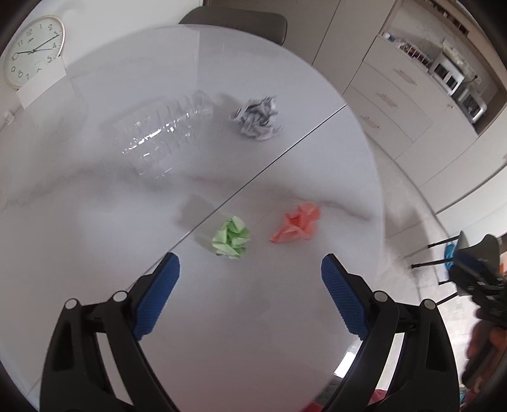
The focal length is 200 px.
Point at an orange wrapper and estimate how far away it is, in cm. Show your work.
Location: (298, 225)
Edges: (284, 217), (313, 234)
Span in the image = √((313 − 284)² + (234 − 217)²) = 34 px
Physical span ≈ 3.7 cm
Depth = focal length × physical span ÷ span in the image = 200 × 3.7 ÷ 34 = 21.8 cm
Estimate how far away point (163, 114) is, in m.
0.257
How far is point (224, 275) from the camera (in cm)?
18.5
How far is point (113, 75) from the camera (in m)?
0.292
